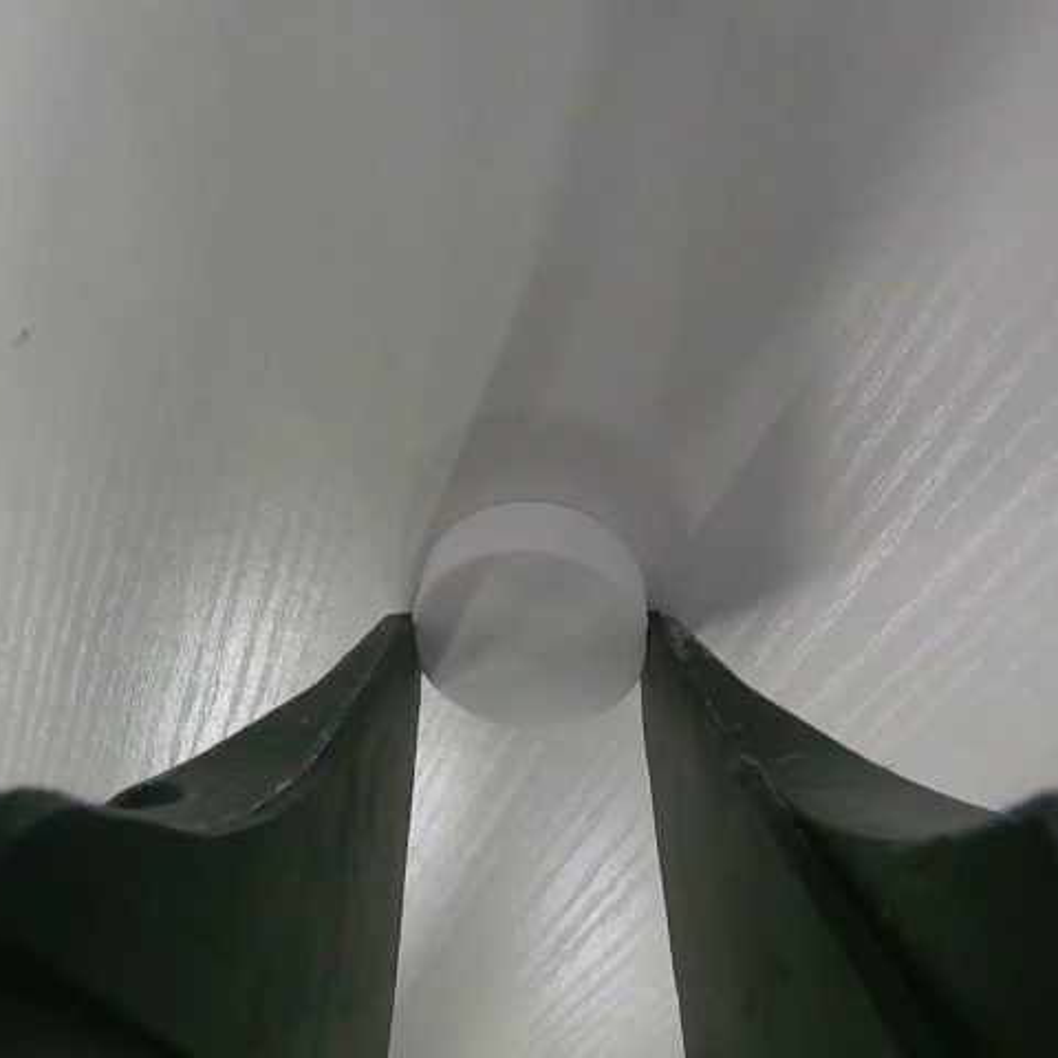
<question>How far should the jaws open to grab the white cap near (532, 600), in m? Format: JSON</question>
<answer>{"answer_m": 0.036}</answer>
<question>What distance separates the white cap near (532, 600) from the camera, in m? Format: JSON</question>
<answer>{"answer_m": 0.132}</answer>
